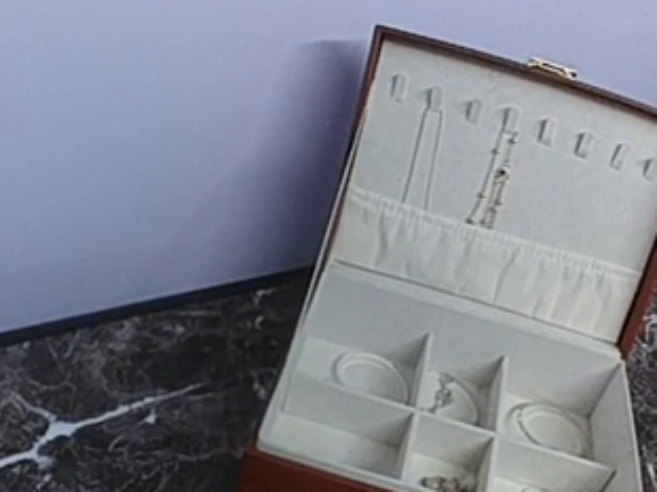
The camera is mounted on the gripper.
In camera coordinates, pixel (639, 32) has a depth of 71.9 cm.
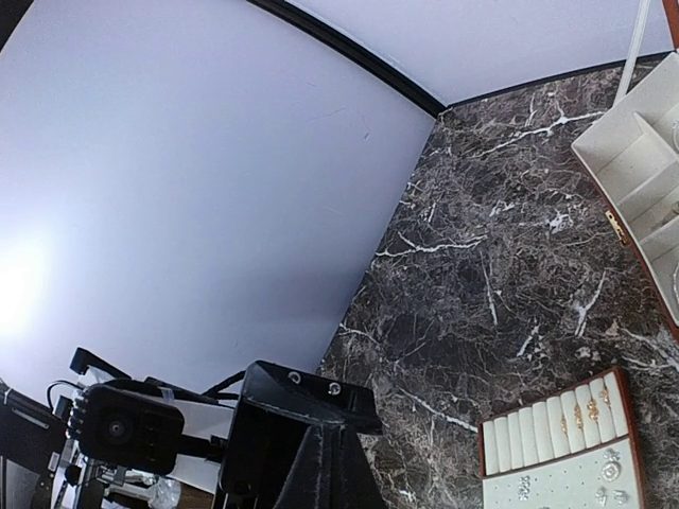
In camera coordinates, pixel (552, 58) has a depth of 43.4 cm.
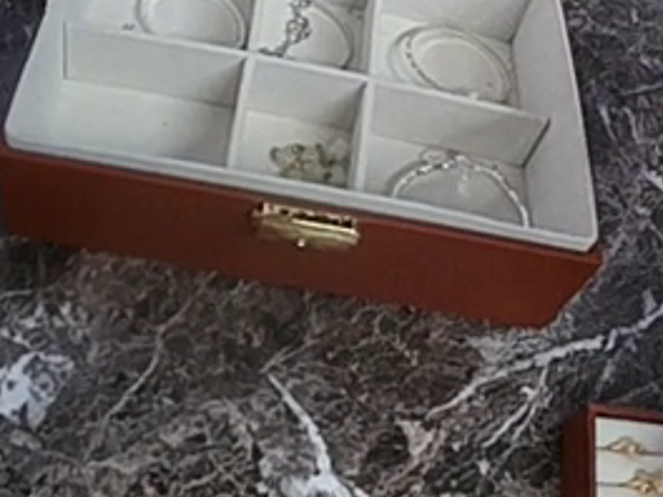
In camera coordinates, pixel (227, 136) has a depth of 37.2 cm.
